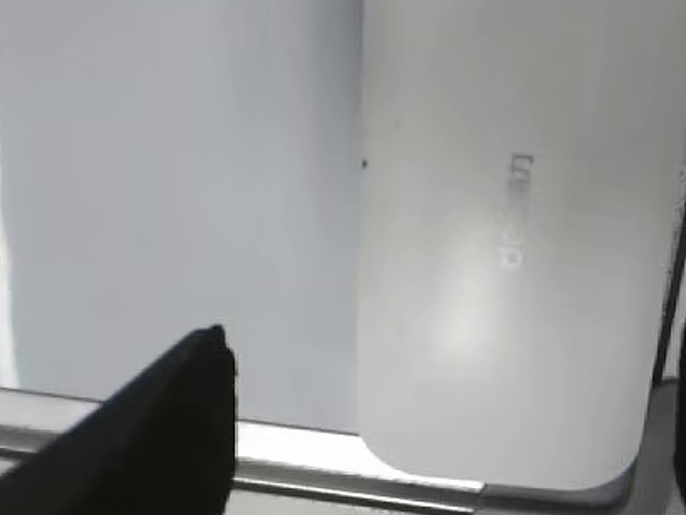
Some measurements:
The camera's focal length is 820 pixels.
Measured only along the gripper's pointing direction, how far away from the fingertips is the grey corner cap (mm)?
roughly 53 mm
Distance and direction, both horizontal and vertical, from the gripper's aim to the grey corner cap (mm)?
right: 41 mm, down: 80 mm
